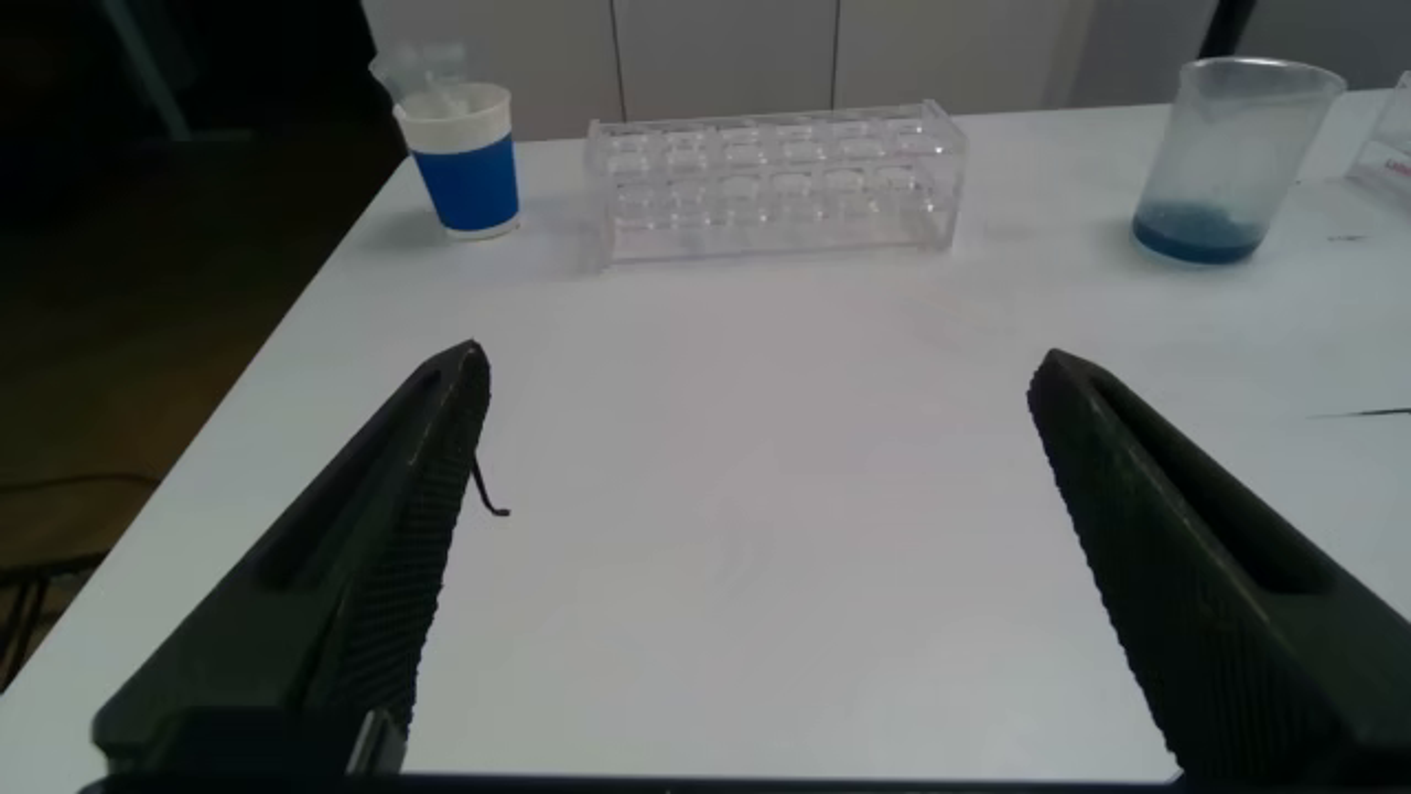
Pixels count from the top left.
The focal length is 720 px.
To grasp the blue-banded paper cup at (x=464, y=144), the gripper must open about 6.4 cm.
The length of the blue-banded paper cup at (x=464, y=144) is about 10.2 cm.
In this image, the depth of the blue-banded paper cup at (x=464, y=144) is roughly 47.0 cm.
